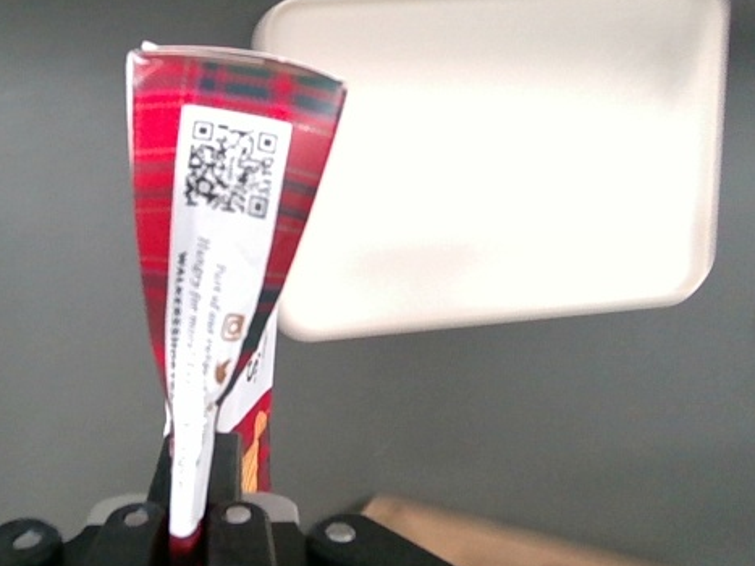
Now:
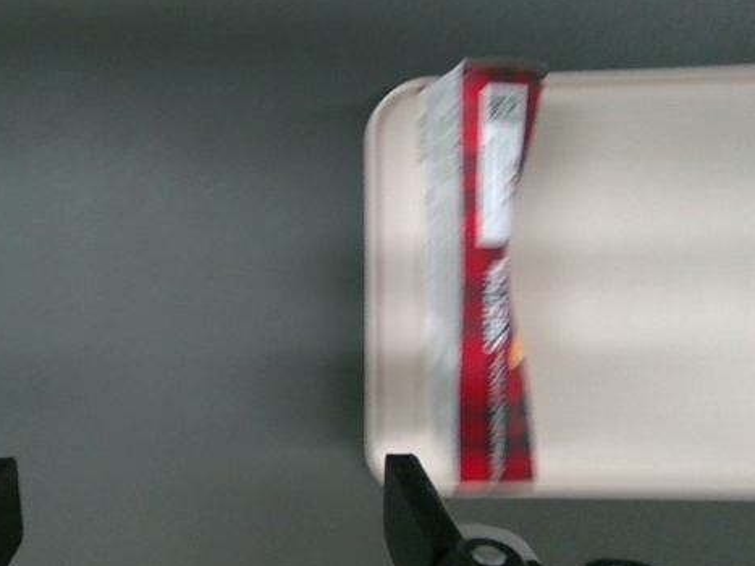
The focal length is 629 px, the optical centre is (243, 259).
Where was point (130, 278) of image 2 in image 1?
[62, 177]
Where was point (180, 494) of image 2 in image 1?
[119, 363]
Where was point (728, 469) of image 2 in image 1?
[542, 297]
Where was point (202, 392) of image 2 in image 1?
[133, 272]
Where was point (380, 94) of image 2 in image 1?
[266, 10]
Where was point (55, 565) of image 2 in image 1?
[12, 440]
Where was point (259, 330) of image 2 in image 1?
hidden
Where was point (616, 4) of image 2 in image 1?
out of view
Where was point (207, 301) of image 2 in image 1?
[132, 193]
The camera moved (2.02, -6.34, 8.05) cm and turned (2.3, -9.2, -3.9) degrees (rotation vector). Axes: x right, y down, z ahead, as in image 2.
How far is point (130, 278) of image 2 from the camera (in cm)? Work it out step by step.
Same point in image 1: (62, 177)
Lens distortion: small
Without the rotation = (62, 177) rotated by (-2.3, 9.2, 3.9) degrees = (173, 196)
Disparity in y = 196 - 278 = -82 px
Pixels from centre = 196 - 259 = -63 px
Depth = (focal length * move down - pixels from centre * move ahead) / disparity = (629 * (-6.34) - (-63) * 8.05) / (-82) = (-3987.86 - (-507.15)) / (-82) = -3480.71 / (-82) = 42.4 cm
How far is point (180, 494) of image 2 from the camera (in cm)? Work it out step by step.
Same point in image 1: (119, 363)
Lens distortion: small
Without the rotation = (119, 363) rotated by (-2.3, 9.2, 3.9) degrees = (213, 382)
Disparity in y = 382 - 494 = -112 px
Pixels from centre = 382 - 259 = 123 px
Depth = (focal length * move down - pixels from centre * move ahead) / disparity = (629 * (-6.34) - 123 * 8.05) / (-112) = (-3987.86 - 990.15) / (-112) = -4978.01 / (-112) = 44.4 cm
